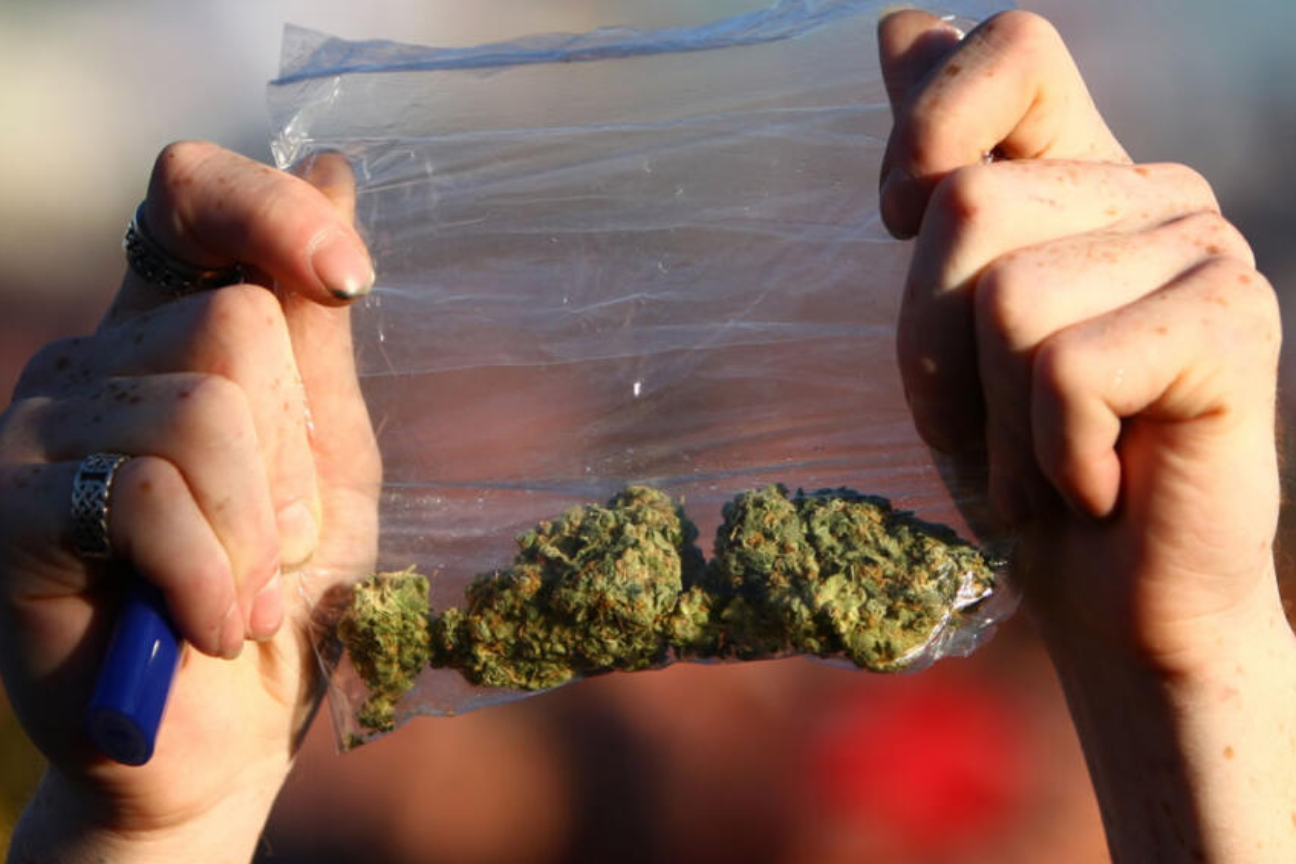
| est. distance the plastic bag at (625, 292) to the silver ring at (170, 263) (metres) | 0.088 |
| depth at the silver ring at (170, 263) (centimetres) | 31.1 |
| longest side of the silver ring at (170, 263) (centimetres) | 2.3 |
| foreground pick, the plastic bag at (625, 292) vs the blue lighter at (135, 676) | blue lighter |
